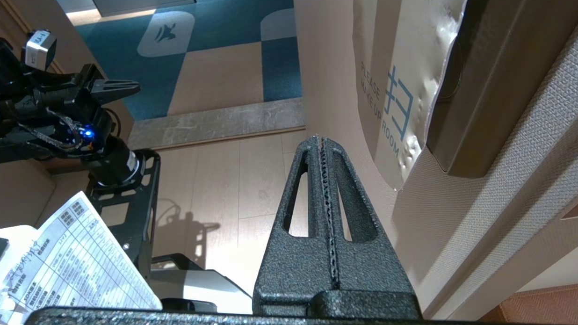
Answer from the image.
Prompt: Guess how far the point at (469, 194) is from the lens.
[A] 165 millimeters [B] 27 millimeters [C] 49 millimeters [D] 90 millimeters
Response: [A]

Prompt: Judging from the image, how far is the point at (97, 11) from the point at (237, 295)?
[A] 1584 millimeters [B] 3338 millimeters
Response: [B]

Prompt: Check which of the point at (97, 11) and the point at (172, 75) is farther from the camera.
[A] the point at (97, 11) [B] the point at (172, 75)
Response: [A]

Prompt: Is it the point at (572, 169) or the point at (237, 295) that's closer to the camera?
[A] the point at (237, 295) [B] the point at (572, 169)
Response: [B]

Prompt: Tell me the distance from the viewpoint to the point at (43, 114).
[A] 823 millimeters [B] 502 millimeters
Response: [B]

